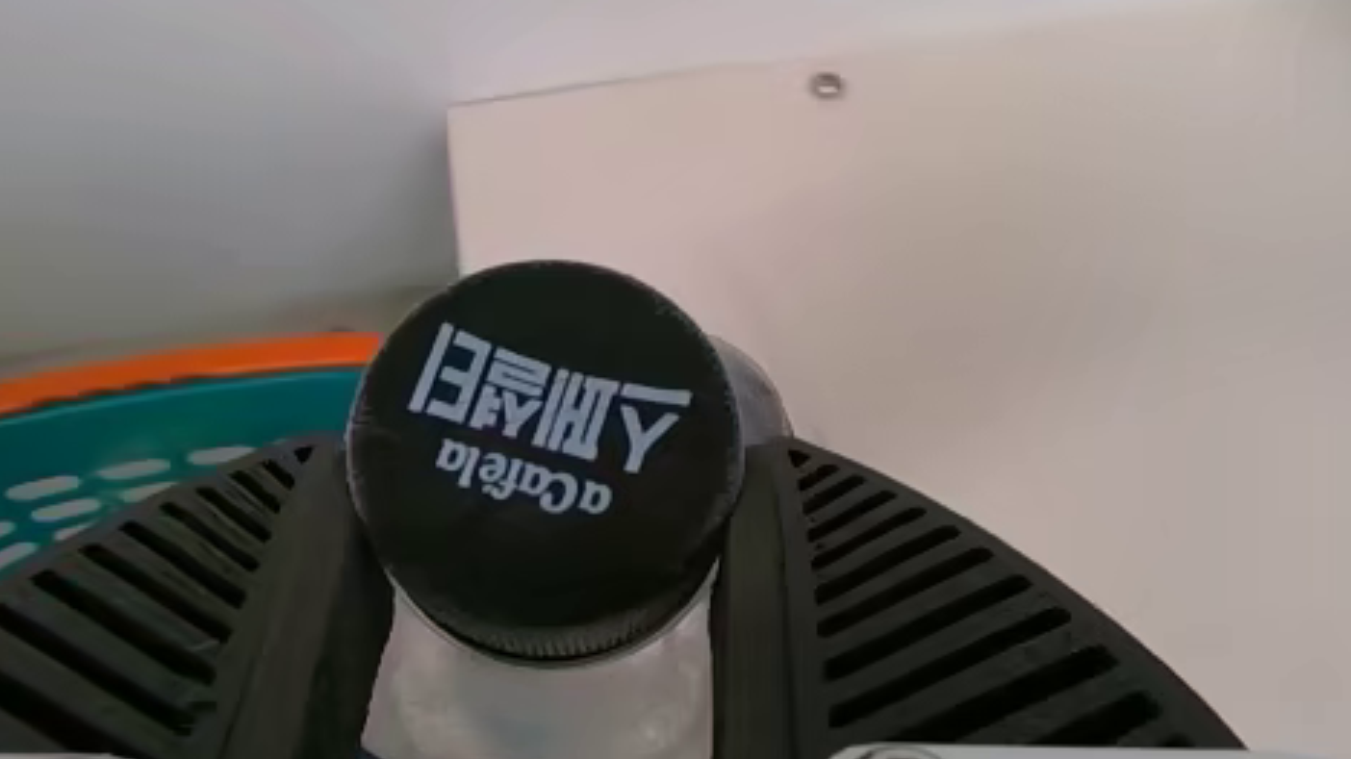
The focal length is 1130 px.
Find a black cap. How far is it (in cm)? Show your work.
Location: (547, 434)
Edges: (544, 264), (544, 659)
Size in the image = 659 - 264 = 395 px
Physical size: about 4.0 cm
Distance = focal length * physical size / size in the image = 1130 * 4.0 / 395 = 11.4 cm
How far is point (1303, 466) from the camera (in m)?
0.410
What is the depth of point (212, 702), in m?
0.084
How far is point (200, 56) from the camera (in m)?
0.454
